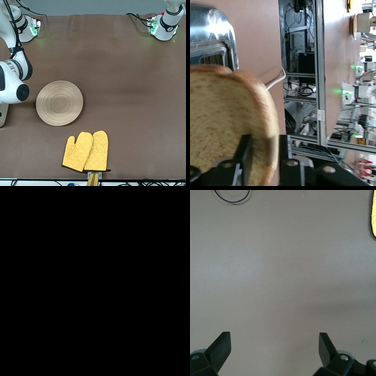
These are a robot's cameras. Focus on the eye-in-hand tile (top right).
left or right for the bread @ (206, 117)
Left

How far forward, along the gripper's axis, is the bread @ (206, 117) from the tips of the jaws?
0.4 inches

